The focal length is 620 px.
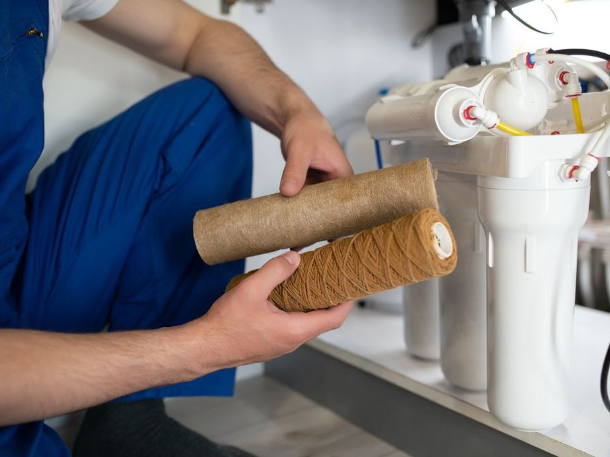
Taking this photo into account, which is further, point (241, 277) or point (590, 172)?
point (241, 277)

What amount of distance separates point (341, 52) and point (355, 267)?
0.97m

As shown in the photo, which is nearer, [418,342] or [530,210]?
[530,210]

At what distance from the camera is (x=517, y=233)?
0.69 meters

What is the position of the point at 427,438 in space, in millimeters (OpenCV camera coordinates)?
(185, 317, 928)

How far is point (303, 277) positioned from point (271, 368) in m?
0.71

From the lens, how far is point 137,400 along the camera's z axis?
0.97m

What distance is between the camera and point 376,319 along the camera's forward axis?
4.04 feet

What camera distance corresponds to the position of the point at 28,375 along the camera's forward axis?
587mm

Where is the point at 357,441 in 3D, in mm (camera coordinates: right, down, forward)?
(88, 356, 1028)

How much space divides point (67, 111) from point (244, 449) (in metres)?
0.73

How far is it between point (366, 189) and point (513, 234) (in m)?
0.17

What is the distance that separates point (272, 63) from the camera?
1.05 meters

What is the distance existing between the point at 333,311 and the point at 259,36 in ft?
2.79

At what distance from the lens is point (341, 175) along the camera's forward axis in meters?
0.85

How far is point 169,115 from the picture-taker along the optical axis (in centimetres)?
98

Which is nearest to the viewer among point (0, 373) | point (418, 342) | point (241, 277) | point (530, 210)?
point (0, 373)

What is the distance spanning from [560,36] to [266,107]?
63 centimetres

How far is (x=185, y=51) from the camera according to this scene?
1111mm

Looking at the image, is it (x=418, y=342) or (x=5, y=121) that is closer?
(x=5, y=121)

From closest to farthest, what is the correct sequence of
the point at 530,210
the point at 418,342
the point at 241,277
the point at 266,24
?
the point at 530,210, the point at 241,277, the point at 418,342, the point at 266,24

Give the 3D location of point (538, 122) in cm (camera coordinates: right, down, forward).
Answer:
(27, -12, 71)

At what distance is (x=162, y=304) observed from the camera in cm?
98
